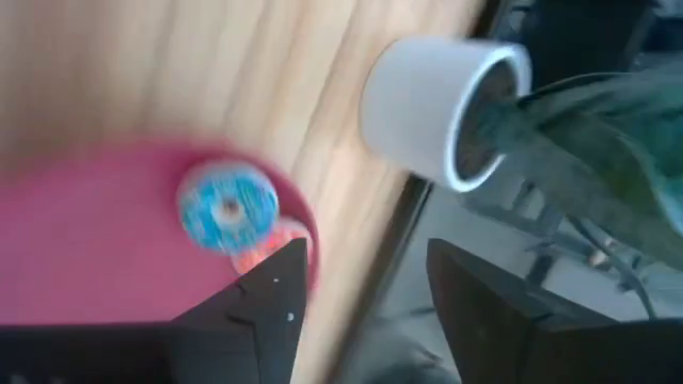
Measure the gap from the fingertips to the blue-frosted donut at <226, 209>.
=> about 0.090 metres
